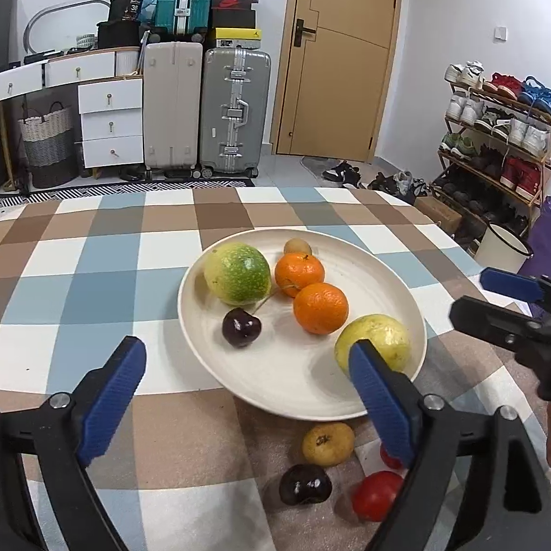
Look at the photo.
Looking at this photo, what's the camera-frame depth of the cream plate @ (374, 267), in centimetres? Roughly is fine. Depth: 27 centimetres.
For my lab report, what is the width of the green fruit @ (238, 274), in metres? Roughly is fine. Looks like 0.05 metres.
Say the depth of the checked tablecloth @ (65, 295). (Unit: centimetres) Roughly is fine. Estimated at 22 centimetres.
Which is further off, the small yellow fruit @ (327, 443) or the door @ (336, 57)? Looks like the door.
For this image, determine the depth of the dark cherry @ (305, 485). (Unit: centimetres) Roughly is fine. The depth is 12 centimetres.
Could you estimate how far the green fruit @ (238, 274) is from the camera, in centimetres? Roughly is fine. 21 centimetres from the camera.
